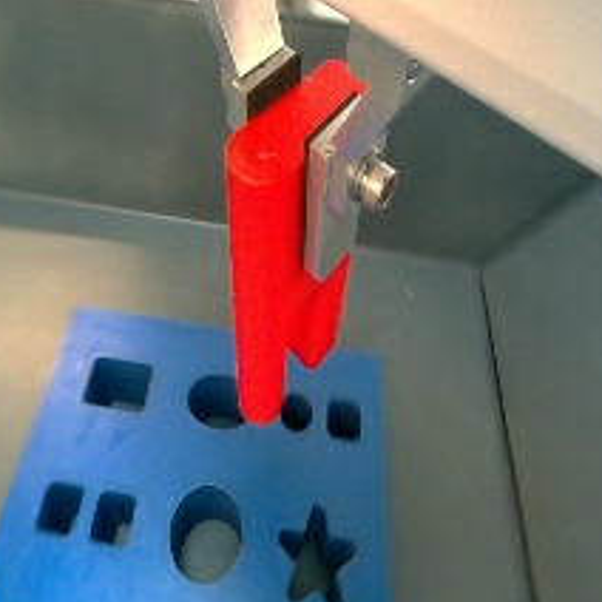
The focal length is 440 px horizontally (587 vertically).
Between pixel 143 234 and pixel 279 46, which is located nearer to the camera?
pixel 279 46

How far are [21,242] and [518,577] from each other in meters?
0.464

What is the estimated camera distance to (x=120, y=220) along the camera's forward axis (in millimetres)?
429

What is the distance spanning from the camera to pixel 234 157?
122 millimetres

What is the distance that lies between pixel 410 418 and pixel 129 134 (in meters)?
0.307

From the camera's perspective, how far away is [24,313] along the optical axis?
14.41 inches

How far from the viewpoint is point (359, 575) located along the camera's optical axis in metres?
0.254

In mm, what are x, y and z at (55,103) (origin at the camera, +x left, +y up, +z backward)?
(218, 132, -381)

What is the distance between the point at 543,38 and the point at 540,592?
1.051 ft

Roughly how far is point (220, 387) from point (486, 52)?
0.270 m

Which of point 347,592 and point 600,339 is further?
point 600,339

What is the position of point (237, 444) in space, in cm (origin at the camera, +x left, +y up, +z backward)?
(4.1, -7.0, -28.3)

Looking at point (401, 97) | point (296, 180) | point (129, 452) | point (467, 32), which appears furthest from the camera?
point (129, 452)

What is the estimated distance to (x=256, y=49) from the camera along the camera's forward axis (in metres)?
0.128

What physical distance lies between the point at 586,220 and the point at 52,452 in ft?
1.379

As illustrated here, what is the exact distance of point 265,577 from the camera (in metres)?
0.247

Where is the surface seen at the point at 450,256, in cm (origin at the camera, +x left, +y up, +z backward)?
(-14.6, 3.2, -44.6)

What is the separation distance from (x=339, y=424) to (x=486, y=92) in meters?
0.268

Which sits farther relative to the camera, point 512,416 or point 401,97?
point 512,416

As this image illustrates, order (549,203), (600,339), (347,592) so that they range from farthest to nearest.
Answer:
(549,203) → (600,339) → (347,592)

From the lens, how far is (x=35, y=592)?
0.228m

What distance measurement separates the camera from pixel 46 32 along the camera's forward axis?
0.350m

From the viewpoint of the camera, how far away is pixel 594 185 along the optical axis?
0.381m
